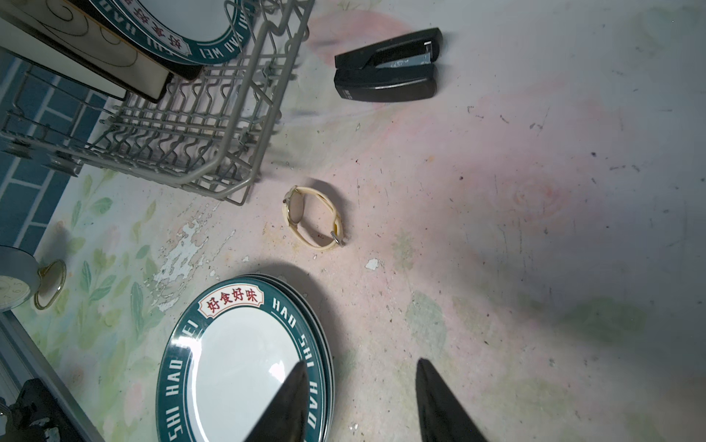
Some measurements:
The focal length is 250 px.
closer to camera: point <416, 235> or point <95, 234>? point <416, 235>
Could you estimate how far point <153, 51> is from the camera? around 28.4 centimetres
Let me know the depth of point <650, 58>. around 19.3 centimetres
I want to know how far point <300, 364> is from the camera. around 9.6 centimetres
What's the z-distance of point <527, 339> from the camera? around 18.3 centimetres
